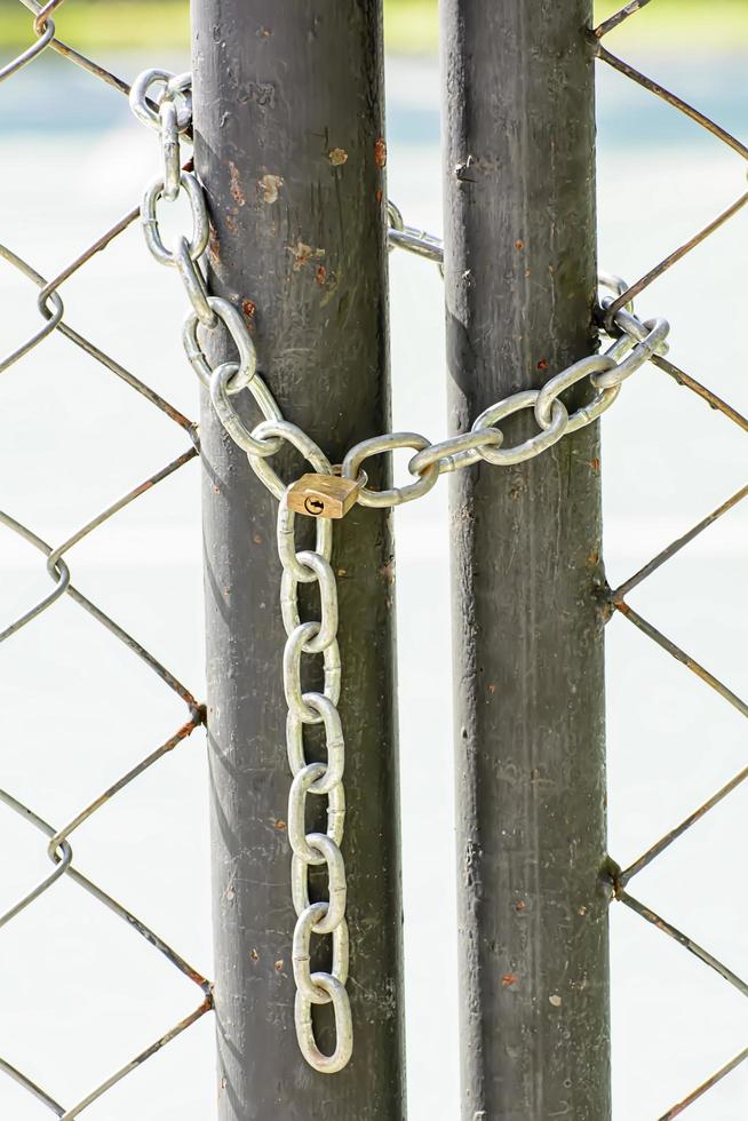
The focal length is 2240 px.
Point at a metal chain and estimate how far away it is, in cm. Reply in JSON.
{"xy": [350, 482], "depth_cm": 66.8}
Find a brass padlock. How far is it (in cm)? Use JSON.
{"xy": [323, 495], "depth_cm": 66.5}
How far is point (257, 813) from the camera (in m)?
0.708
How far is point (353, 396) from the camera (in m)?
0.689
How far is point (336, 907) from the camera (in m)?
0.687
